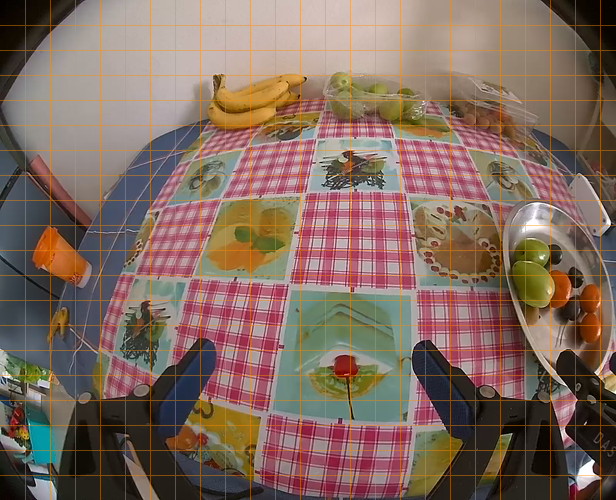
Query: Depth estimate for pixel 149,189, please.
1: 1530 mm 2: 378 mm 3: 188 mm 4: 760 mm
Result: 2
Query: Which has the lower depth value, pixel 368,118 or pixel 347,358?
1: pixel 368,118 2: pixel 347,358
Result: 2
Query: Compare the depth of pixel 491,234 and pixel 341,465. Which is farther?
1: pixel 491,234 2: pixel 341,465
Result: 1
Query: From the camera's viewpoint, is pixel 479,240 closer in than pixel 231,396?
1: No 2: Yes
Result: 1
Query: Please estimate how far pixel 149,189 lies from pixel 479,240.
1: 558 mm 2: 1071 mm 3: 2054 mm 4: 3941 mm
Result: 1
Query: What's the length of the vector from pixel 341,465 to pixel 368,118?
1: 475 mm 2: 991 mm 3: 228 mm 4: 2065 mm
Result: 1
